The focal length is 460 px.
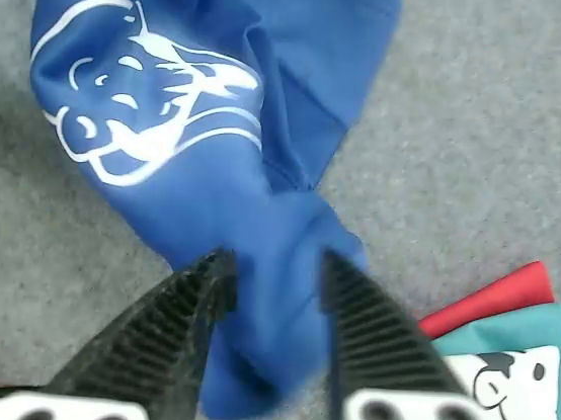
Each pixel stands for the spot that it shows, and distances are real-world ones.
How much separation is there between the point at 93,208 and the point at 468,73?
268 mm

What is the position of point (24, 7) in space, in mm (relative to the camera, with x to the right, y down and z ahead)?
(-143, -113, 252)

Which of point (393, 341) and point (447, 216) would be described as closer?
point (393, 341)

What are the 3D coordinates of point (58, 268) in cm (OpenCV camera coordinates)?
(-13.0, 3.4, 26.7)

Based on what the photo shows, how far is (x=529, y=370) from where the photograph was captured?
0.293 m

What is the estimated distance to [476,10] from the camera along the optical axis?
0.327 meters

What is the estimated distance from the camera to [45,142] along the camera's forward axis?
0.852ft

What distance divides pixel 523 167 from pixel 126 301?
294 millimetres

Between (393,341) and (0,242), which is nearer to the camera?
(393,341)

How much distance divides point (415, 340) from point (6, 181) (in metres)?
0.247

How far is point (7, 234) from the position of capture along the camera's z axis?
25.9 centimetres

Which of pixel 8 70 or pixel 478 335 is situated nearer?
pixel 8 70

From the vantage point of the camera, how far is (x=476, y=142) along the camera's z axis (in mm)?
334

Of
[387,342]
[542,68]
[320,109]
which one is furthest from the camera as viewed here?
[542,68]

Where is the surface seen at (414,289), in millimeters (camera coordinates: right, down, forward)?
(95, 57, 330)

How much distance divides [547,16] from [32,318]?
405mm

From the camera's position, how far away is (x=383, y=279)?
323 mm

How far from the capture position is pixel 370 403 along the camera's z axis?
77 mm

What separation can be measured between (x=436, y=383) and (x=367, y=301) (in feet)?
0.087

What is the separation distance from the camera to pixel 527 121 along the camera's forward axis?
0.344 metres

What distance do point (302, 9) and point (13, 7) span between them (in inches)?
6.63

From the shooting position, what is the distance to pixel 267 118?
0.285m

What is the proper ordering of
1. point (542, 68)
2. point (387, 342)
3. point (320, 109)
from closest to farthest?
1. point (387, 342)
2. point (320, 109)
3. point (542, 68)
